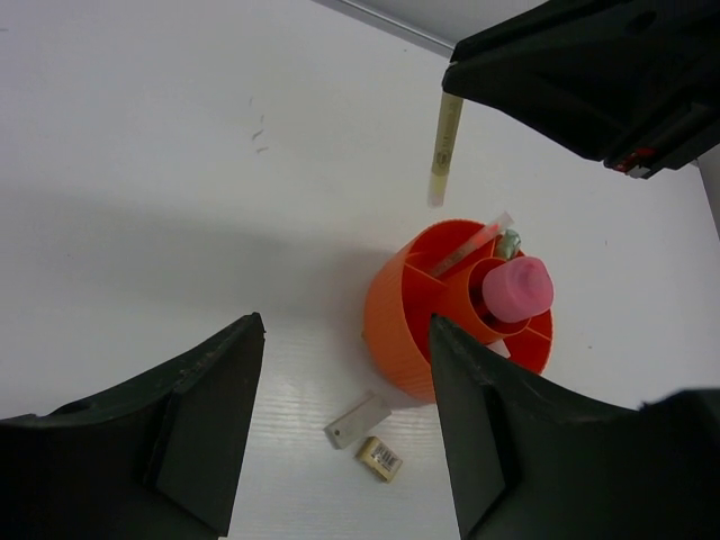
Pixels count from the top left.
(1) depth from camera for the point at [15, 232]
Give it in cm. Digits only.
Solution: 32.2
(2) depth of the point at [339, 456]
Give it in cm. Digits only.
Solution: 35.9
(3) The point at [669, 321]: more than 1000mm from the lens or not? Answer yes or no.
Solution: no
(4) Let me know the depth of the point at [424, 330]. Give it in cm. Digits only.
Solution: 36.6
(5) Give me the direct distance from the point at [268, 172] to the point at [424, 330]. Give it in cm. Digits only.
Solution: 21.0
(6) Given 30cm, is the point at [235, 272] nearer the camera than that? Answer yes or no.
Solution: no
